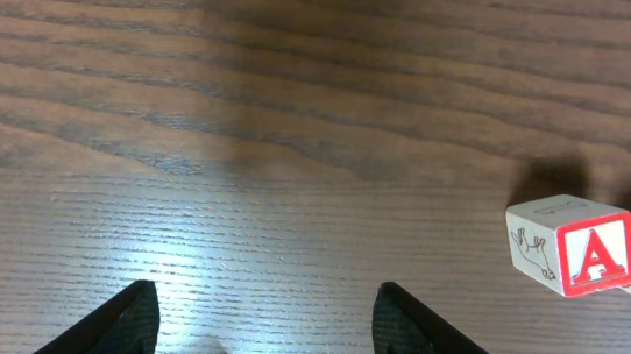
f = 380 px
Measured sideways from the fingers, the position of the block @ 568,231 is 12cm right.
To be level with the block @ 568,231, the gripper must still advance 5cm.
